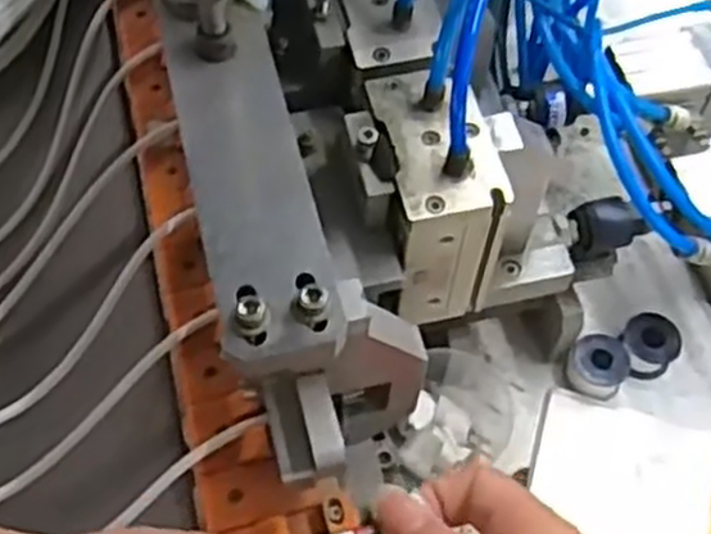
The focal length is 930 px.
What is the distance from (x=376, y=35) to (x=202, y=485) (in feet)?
0.64

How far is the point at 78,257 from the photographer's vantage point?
41.7 cm

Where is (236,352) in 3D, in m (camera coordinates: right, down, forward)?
(-0.038, 0.027, 0.299)

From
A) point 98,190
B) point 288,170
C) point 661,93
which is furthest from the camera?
point 661,93

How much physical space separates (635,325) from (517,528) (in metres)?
0.22

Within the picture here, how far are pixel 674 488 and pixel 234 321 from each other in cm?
28.6

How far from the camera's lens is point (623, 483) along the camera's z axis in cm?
48.8

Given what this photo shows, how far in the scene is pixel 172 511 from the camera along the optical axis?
36.1 centimetres

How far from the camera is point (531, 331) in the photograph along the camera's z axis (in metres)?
0.53

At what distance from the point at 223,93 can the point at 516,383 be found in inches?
9.89

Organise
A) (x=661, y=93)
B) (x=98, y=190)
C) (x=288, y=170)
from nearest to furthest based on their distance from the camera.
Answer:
(x=288, y=170)
(x=98, y=190)
(x=661, y=93)

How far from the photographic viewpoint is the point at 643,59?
489mm

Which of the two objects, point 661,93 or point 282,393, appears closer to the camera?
point 282,393

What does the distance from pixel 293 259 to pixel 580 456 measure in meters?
0.25

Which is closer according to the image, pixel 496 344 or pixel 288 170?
pixel 288 170

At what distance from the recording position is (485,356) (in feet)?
1.72

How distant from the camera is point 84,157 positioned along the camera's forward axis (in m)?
0.44

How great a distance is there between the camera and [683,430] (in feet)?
1.65

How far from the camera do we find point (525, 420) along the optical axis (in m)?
0.51

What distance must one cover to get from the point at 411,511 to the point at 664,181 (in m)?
0.21

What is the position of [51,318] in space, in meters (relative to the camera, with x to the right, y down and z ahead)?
(-0.134, 0.023, 0.409)

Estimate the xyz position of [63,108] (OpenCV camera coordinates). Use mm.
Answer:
(-144, -78, 452)
